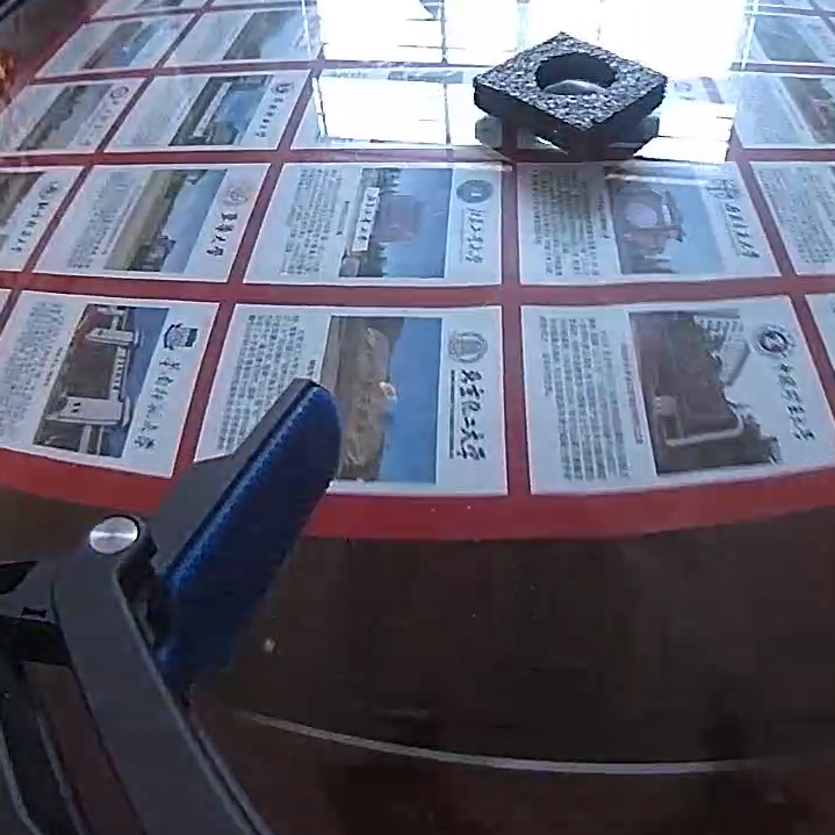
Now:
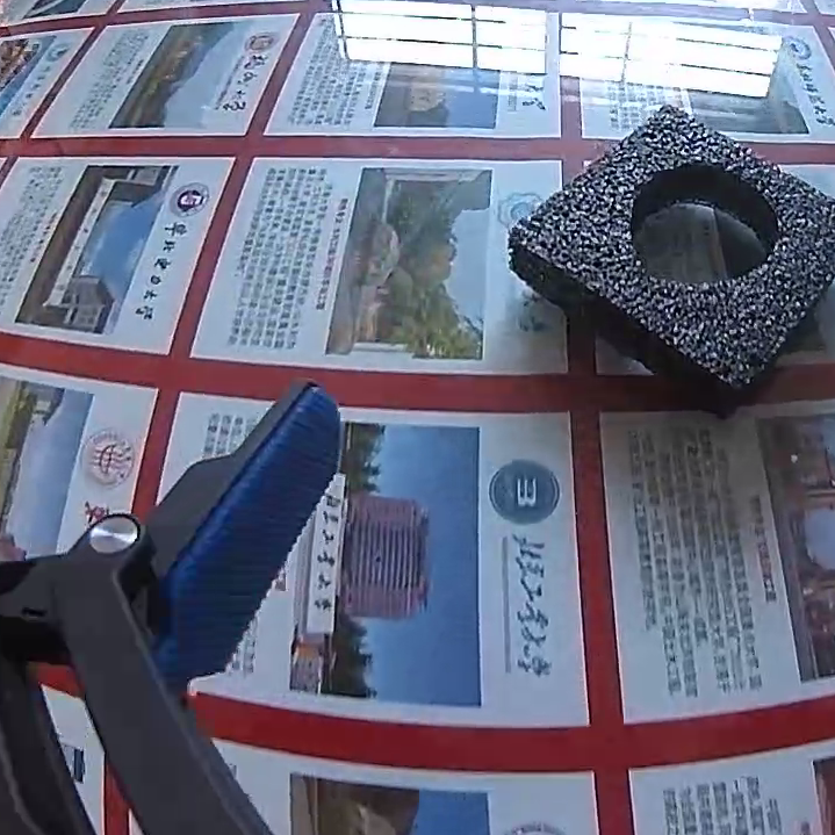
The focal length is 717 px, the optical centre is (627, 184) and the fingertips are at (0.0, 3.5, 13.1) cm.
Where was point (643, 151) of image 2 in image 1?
[544, 49]
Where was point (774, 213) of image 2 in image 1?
[615, 74]
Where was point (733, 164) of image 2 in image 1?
[594, 52]
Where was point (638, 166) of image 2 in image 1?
[541, 54]
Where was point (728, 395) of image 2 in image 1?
[582, 149]
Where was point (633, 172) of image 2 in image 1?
[539, 57]
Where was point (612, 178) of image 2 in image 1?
[527, 59]
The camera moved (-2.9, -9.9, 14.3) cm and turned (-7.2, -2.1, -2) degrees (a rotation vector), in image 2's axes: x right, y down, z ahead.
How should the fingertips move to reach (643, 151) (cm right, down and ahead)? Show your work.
Same point in image 1: (544, 49)
Lens distortion: small
Corrected for the turn = (544, 49) rotated by (7.2, 2.1, 2) degrees = (575, -49)
Shift in y = -49 − 151 = -200 px
Pixels from centre = -49 − 184 = -233 px
Depth = (focal length × move down − pixels from centre × move ahead) ÷ shift = (717 × (-9.9) − (-233) × 14.3) ÷ (-200) = (-7098.3 − (-3331.9)) ÷ (-200) = -3766.4 ÷ (-200) = 18.8 cm
Right of the camera = (x − centre x) × depth ÷ focal length = (643 − 627) × 18.8 ÷ 717 = 0.4 cm
Down from the camera = (y − centre y) × depth ÷ focal length = (151 − 184) × 18.8 ÷ 717 = -0.9 cm
From the fingertips = (right, down, depth) − fingertips = (0.4, -0.9, 18.8) − (0.0, 3.5, 13.1) = (0.4, -4.4, 5.7) cm
Between the fingers? no
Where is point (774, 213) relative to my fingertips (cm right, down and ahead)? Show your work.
Same point in image 1: (615, 74)
Lens distortion: small
Corrected for the turn = (615, 74) rotated by (7.2, 2.1, 2) degrees = (647, -20)
Shift in y = -20 − 213 = -233 px
Pixels from centre = -20 − 184 = -204 px
Depth = (focal length × move down − pixels from centre × move ahead) ÷ shift = (717 × (-9.9) − (-204) × 14.3) ÷ (-233) = (-7098.3 − (-2917.2)) ÷ (-233) = -4181.1 ÷ (-233) = 17.9 cm
Right of the camera = (x − centre x) × depth ÷ focal length = (774 − 627) × 17.9 ÷ 717 = 3.7 cm
Down from the camera = (y − centre y) × depth ÷ focal length = (213 − 184) × 17.9 ÷ 717 = 0.7 cm
From the fingertips = (right, down, depth) − fingertips = (3.7, 0.7, 17.9) − (0.0, 3.5, 13.1) = (3.7, -2.8, 4.8) cm
Between the fingers? no
